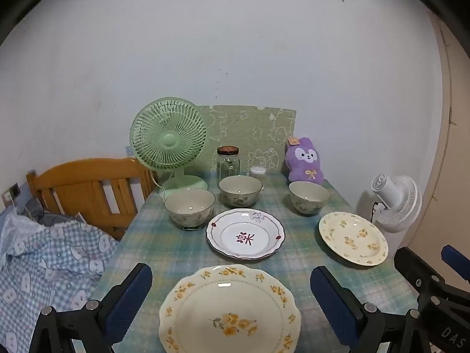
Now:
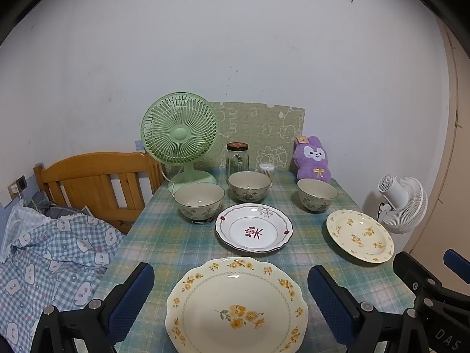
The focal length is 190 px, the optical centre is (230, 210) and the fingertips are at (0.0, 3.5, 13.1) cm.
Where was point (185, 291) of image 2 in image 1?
[177, 300]
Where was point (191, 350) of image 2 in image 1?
out of view
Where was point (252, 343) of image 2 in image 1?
[245, 350]
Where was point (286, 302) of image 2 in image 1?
[278, 309]
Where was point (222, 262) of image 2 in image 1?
[213, 270]
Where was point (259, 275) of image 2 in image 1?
[251, 282]
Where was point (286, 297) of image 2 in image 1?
[278, 303]
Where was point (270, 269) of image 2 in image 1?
[262, 276]
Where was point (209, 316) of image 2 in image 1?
[202, 324]
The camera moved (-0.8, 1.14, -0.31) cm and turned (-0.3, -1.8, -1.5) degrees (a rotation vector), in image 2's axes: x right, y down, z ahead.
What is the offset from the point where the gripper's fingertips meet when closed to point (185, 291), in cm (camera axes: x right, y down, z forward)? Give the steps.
In image 1: (177, 300)
Lens distortion: too large to triangulate
Depth by eye: about 28.3 cm
Right of the camera: about -7.4 cm
Down from the camera: about 13.3 cm
From the fingertips = (right, down, depth) - fingertips = (-7.4, 13.3, 28.3) - (0.0, 3.5, 13.1) = (-7.4, 9.8, 15.2) cm
If I closed now, would that point be between the fingertips? no
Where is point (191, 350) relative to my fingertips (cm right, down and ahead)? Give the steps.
In image 1: out of view, so can't triangulate
Depth by eye: about 20.3 cm
Right of the camera: about -5.2 cm
Down from the camera: about 19.0 cm
From the fingertips = (right, down, depth) - fingertips = (-5.2, 19.0, 20.3) - (0.0, 3.5, 13.1) = (-5.2, 15.5, 7.2) cm
If I closed now, would that point be between the fingertips? no
